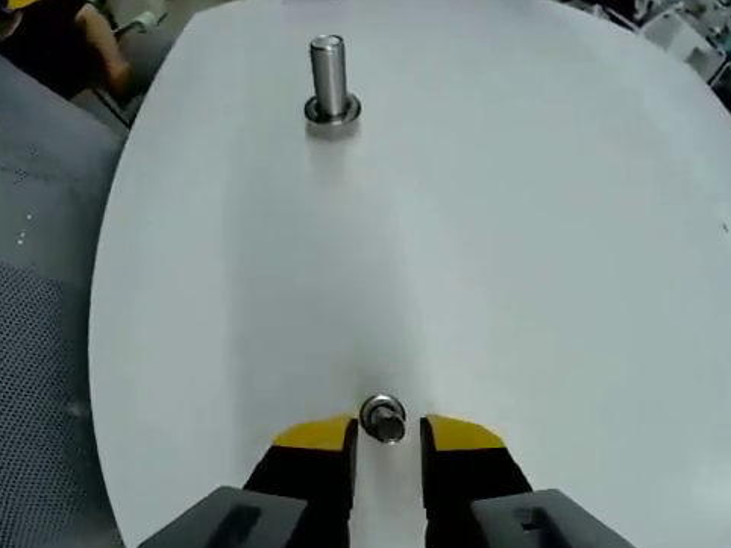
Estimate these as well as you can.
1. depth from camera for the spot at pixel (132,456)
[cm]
12.6
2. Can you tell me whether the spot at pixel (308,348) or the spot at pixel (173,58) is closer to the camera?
spot at pixel (308,348)
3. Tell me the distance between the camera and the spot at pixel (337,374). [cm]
14.9
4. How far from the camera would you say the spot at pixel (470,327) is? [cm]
15.7
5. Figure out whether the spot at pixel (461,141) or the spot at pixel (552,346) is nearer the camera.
spot at pixel (552,346)
